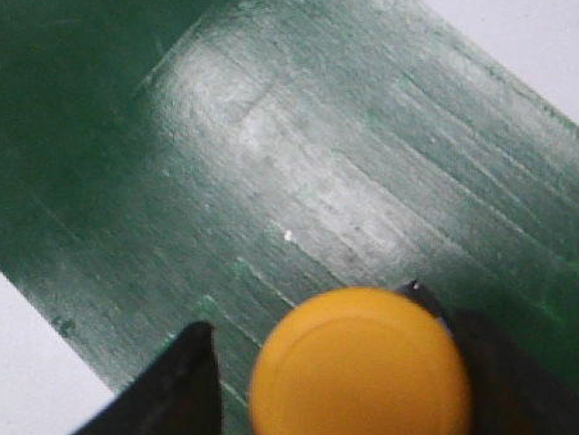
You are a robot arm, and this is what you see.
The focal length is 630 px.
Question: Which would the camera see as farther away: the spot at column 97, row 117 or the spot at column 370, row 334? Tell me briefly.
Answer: the spot at column 97, row 117

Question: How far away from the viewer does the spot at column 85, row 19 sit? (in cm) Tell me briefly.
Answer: 20.7 cm or so.

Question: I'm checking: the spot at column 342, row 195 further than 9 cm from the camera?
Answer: Yes.

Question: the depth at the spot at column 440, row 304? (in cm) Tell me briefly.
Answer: It's about 17.4 cm away.

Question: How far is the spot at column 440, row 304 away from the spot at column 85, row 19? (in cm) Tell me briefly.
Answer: Looks like 14.2 cm.

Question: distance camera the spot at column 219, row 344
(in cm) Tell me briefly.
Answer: Close to 18.7 cm.

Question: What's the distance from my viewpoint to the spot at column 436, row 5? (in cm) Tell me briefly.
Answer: Close to 25.8 cm.

